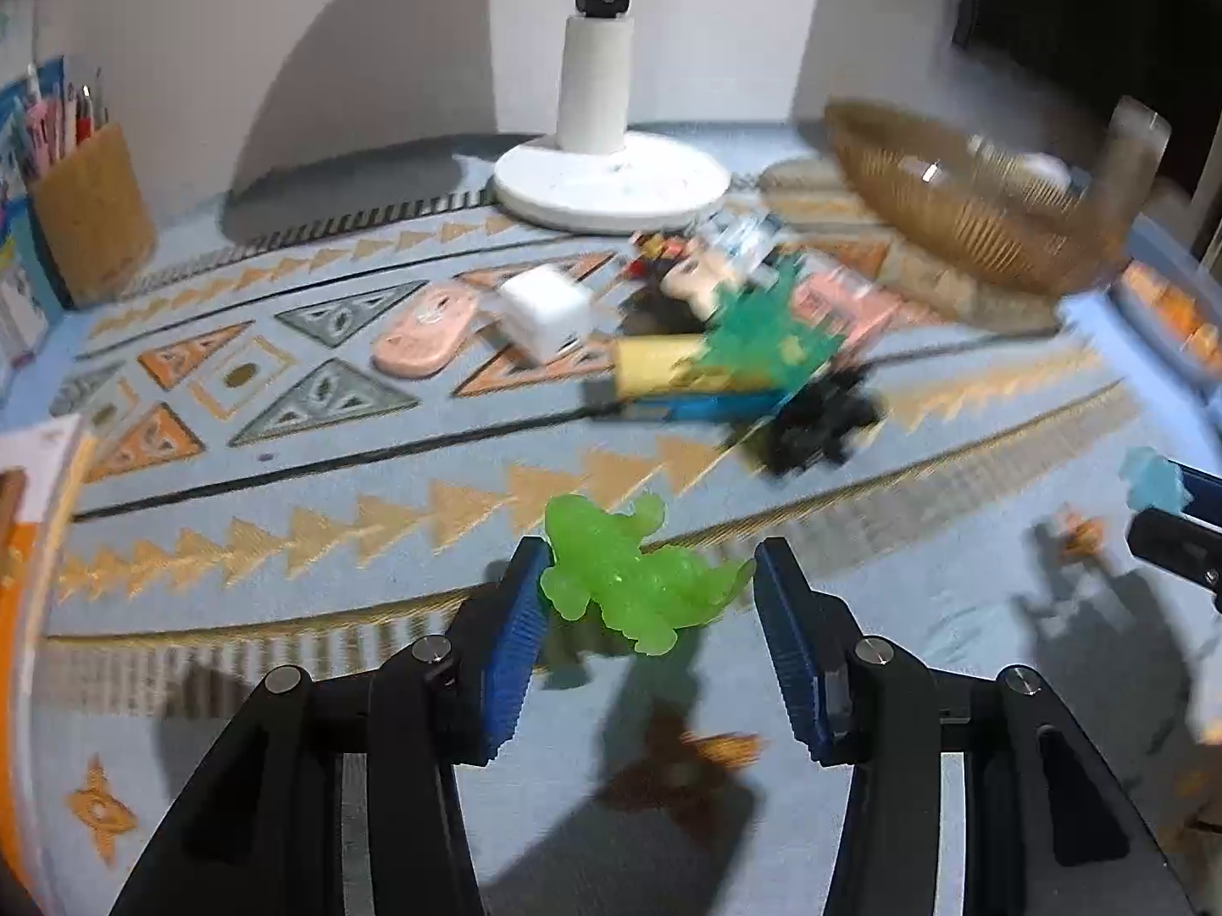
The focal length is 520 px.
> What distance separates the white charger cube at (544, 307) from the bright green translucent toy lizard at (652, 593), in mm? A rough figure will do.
121
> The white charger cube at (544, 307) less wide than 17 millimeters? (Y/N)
N.
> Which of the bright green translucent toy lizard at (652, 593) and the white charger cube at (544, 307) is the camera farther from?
white charger cube
